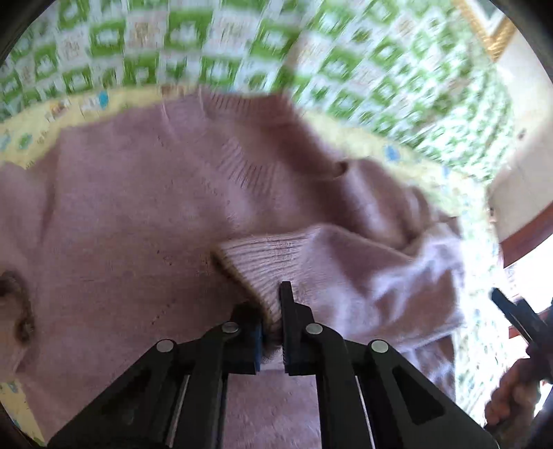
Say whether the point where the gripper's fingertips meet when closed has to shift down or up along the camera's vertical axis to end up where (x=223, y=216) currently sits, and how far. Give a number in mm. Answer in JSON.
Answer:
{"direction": "up", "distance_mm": 44}

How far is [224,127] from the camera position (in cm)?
15.4

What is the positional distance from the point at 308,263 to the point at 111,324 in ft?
0.411

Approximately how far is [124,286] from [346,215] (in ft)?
0.525

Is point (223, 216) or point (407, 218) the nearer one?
point (223, 216)

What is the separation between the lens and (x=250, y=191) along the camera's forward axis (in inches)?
5.73

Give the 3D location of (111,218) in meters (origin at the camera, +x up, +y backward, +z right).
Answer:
(0.008, -0.108, -0.104)

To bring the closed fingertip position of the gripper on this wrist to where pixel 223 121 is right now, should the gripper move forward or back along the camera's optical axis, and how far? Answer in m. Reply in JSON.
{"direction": "forward", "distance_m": 0.025}

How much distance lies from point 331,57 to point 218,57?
3.80 inches

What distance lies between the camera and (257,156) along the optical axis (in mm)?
155

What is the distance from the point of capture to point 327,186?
0.161 meters

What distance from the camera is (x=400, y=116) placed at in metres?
0.204

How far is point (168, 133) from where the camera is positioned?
13.7 cm

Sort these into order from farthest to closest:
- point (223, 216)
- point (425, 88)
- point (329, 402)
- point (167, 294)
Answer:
point (425, 88), point (223, 216), point (167, 294), point (329, 402)

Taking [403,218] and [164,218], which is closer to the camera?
[164,218]

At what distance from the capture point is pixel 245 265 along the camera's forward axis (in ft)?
0.352

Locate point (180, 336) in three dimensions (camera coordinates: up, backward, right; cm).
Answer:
(-5.8, -10.1, -5.2)

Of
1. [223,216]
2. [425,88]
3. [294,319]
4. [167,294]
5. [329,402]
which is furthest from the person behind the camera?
[425,88]

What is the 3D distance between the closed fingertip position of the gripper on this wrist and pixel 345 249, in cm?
5.4

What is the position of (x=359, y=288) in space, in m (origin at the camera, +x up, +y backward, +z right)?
(-0.040, -0.139, 0.061)

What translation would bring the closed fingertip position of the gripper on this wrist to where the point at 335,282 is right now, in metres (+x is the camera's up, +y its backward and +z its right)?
(0.002, -0.003, 0.041)

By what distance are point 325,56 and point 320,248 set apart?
164mm

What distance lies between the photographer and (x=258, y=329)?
80 millimetres

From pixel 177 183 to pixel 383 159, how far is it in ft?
0.764

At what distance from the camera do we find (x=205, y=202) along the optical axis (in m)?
0.132

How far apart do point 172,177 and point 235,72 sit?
0.343ft

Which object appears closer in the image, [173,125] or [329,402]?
[329,402]
